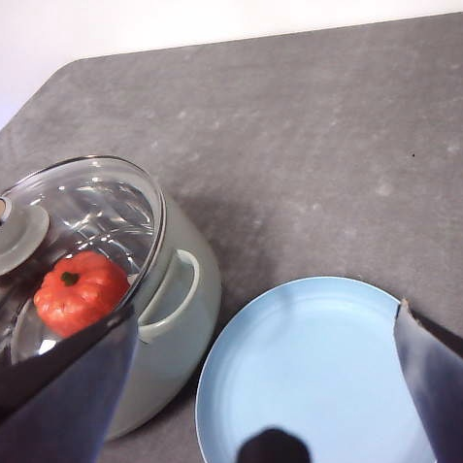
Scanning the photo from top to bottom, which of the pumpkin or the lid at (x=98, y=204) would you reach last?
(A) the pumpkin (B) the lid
(A) the pumpkin
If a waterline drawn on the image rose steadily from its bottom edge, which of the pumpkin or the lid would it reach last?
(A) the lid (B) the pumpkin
(A) the lid
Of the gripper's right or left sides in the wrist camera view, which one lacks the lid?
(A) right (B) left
(A) right
